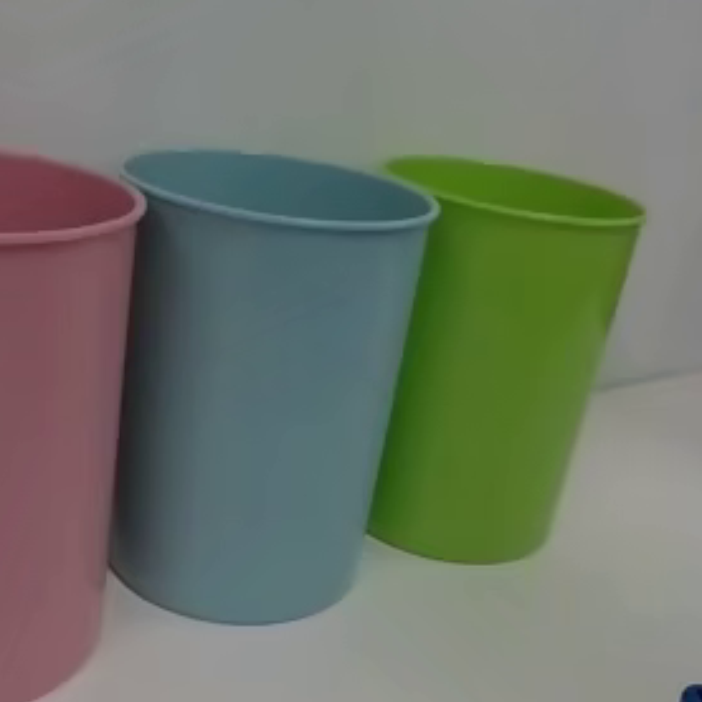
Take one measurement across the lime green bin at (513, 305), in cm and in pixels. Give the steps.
Physical size: about 26.2 cm
Edge pixels: (498, 560), (515, 168)
Size in the image = sqrt((515 - 498)^2 + (560 - 168)^2) = 392 px
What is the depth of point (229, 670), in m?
0.503
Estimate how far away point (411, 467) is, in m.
0.612
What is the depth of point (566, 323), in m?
0.575
